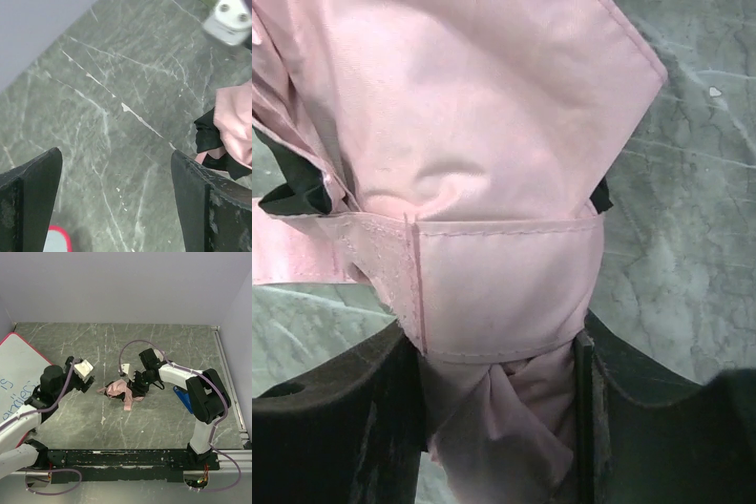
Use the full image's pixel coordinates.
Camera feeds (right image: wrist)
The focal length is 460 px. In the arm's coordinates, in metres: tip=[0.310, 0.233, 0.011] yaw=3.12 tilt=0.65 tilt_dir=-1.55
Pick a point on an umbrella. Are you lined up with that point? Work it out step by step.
Umbrella: pixel (471, 157)
Going straight down, the gripper lands at: (506, 307)
Error right in the image ≈ -0.002 m
Error up in the image ≈ 0.050 m
Image right, in the arm's axes = (cos(yaw), sin(yaw)) = (cos(3.12), sin(3.12)) = (-1.000, 0.022)
Image up, in the arm's axes = (-sin(yaw), cos(yaw)) = (-0.022, -1.000)
Move = error right * image right + error up * image up = -0.002 * (-1.000, 0.022) + 0.050 * (-0.022, -1.000) = (0.001, -0.050) m
New position = tip + move = (0.310, 0.233) + (0.001, -0.050) = (0.311, 0.183) m
Distance to move = sqrt(0.001^2 + (-0.050)^2) = 0.050 m
Lined up (within 0.02 m)? 0.050 >= 0.02, so no
